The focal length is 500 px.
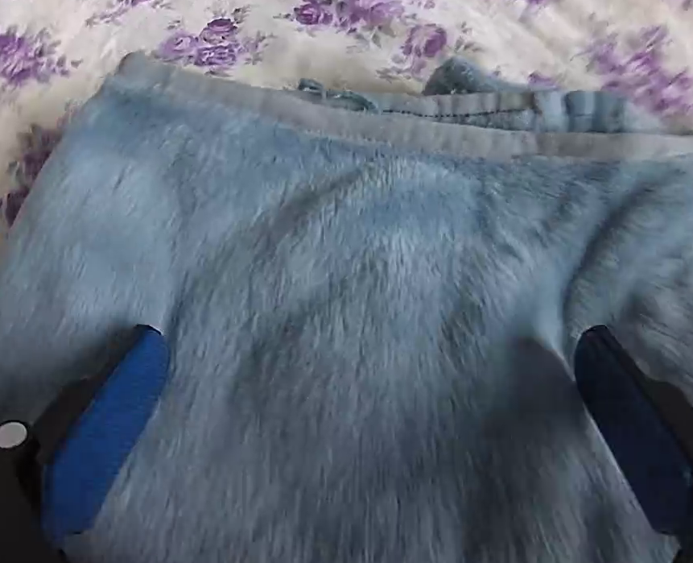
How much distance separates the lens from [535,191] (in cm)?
12.2

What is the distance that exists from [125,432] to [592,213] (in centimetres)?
12.1

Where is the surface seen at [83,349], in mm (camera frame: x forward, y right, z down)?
(104, -61, 18)

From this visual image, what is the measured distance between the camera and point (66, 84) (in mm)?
190

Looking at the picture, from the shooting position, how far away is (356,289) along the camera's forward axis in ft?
0.371

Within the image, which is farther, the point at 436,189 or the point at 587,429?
the point at 436,189

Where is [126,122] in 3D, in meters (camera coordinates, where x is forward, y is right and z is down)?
(0.118, -0.059, -0.040)

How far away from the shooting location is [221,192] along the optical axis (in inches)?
4.70

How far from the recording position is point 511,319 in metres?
0.111

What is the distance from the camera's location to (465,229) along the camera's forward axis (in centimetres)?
12.0

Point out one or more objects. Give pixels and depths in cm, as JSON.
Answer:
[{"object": "fluffy light-blue fleece garment", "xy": [418, 311], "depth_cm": 11.2}]

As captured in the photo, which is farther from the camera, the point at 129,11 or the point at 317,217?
the point at 129,11

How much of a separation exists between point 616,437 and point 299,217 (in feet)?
0.289

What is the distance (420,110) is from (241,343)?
8.1 cm

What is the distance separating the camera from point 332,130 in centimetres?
12.4

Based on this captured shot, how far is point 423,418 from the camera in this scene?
0.104 metres

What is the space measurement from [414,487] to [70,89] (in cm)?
21.2

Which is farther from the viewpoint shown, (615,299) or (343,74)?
(343,74)
